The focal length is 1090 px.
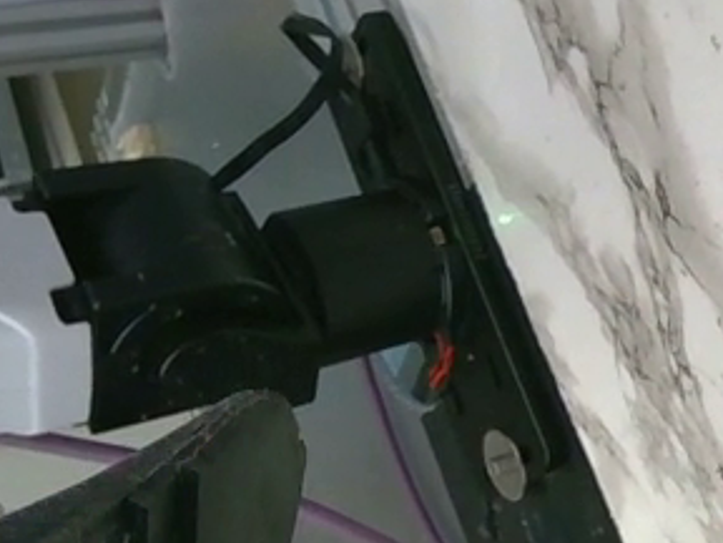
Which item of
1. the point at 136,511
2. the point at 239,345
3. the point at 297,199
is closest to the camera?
the point at 136,511

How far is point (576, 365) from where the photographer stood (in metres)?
0.384

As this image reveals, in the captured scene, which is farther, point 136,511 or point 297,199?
point 297,199

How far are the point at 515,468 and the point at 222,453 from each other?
0.314 m

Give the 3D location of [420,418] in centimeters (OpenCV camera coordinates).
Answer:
(2.9, 6.8, 51.5)

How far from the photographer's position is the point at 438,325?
1.446 feet

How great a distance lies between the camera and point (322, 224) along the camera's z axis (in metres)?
0.423

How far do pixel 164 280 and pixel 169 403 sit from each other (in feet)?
0.146

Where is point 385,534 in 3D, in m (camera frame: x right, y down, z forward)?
(0.014, 0.135, 0.574)

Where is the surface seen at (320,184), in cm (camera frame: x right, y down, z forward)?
(-1.7, -4.2, 55.0)

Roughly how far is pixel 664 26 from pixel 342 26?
21.9 cm

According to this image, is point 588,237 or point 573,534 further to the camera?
point 573,534

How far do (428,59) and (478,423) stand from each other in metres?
0.148

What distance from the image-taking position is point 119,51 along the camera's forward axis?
2.449 ft

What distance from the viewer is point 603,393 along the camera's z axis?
0.372 metres

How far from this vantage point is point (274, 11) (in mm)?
561

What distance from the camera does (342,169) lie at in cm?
52.0

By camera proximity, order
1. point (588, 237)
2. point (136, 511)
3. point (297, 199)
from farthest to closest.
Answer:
point (297, 199)
point (588, 237)
point (136, 511)

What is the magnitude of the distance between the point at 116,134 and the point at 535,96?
608 mm

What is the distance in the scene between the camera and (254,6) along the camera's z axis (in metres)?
0.584

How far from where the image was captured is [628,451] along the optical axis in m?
0.365

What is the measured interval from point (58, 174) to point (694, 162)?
215mm
